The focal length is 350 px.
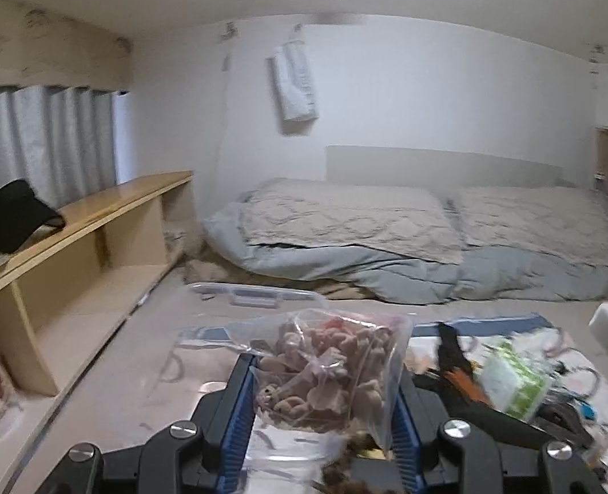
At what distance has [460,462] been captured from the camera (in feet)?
0.20

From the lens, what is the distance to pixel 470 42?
47.50 inches

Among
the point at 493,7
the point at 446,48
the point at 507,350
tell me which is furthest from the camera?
the point at 446,48

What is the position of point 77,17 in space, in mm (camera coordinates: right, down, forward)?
(-770, -796, 813)

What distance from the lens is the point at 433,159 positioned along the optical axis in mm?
1374

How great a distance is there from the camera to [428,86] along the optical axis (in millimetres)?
1285

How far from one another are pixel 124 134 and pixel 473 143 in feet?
4.95

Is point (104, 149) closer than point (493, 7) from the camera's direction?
No

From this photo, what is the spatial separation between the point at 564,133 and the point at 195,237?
1.72m

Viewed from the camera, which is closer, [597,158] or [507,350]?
[507,350]

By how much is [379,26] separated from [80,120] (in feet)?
3.91

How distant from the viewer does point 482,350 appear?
2.313 feet

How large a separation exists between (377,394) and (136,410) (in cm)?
61.0

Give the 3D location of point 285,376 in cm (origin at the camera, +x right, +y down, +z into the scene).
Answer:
(-0.6, 4.1, 10.6)

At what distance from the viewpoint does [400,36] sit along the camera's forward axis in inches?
47.94

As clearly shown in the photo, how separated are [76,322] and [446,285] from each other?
1.07 meters

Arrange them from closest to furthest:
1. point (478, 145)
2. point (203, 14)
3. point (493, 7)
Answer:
point (493, 7) → point (203, 14) → point (478, 145)

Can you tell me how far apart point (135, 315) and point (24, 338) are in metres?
0.42

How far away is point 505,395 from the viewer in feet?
1.56

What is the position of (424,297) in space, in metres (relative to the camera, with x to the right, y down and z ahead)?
(0.353, 0.145, 0.985)

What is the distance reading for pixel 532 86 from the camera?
124.8cm

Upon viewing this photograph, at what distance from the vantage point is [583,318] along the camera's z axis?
803mm

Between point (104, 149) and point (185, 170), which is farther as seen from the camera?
point (185, 170)
